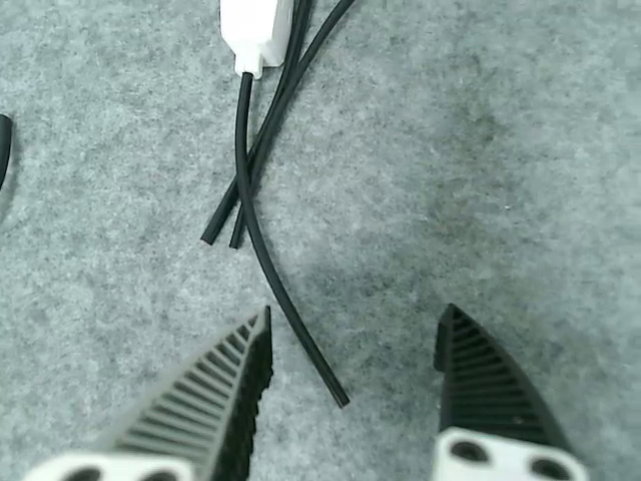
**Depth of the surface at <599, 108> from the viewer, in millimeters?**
168 millimeters

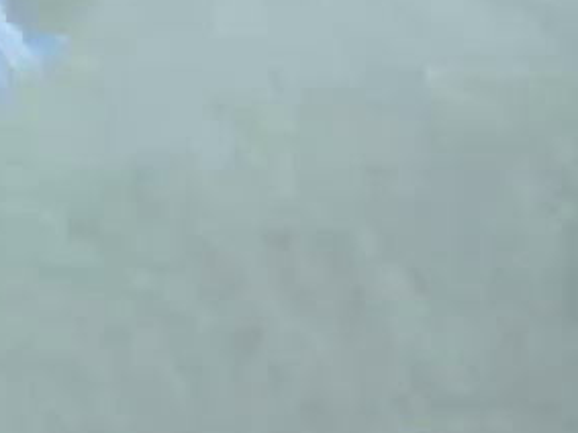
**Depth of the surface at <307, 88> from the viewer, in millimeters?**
360 millimeters

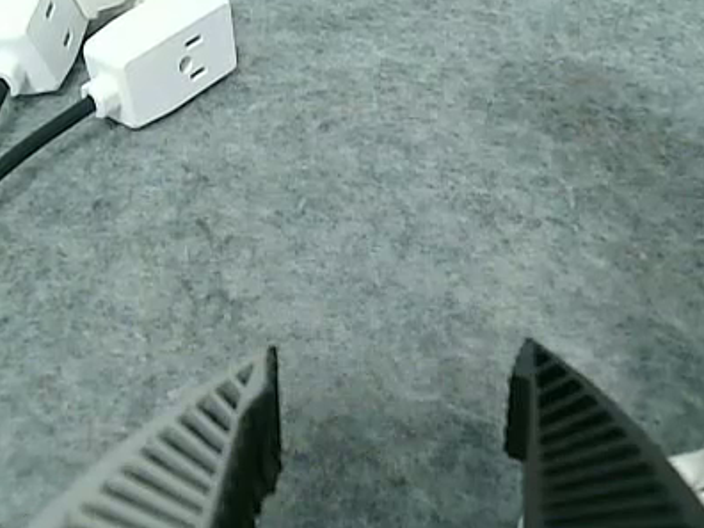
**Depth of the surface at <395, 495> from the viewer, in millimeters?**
192 millimeters

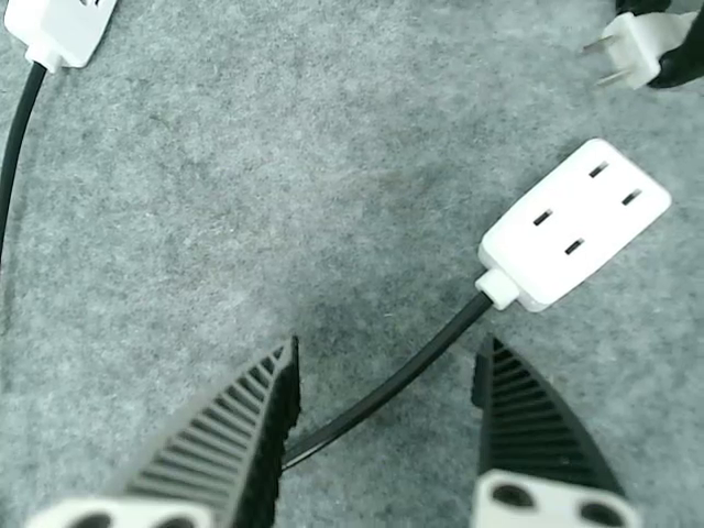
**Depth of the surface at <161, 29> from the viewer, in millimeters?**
218 millimeters

